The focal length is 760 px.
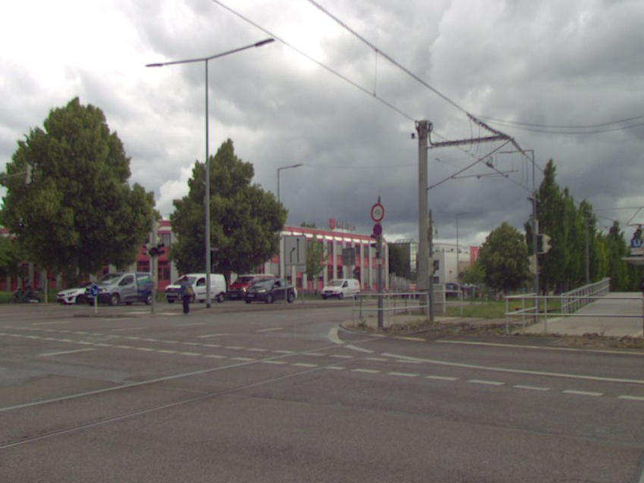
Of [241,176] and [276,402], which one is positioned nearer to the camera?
[276,402]

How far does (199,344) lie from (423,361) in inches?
338

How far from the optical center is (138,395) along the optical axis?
11732 mm

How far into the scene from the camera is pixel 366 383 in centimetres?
1329

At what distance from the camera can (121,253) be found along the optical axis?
151ft

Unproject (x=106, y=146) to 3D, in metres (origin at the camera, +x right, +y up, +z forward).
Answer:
(-13.78, 5.86, 47.74)

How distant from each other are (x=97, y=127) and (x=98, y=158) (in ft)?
7.34

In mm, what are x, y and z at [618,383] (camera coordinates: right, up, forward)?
(5046, -2357, 13082)

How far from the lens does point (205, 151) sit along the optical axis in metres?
34.3

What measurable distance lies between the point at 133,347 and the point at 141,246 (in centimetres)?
2901

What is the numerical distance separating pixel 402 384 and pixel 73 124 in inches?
1586

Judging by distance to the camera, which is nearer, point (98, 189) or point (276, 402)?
point (276, 402)

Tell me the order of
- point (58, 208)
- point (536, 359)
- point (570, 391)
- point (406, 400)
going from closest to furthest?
point (406, 400) → point (570, 391) → point (536, 359) → point (58, 208)

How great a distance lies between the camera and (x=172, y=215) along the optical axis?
63081 mm

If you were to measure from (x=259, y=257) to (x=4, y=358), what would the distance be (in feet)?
133

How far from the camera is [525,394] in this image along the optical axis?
466 inches

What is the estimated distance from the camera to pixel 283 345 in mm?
22783

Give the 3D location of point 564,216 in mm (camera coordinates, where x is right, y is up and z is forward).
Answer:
(18474, 1855, 58833)

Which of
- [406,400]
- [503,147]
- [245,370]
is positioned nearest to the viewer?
[406,400]

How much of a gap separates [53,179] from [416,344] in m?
30.2

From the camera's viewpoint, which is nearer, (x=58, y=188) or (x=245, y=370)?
(x=245, y=370)

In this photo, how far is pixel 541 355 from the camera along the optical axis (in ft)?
60.4

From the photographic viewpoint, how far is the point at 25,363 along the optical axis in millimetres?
17163
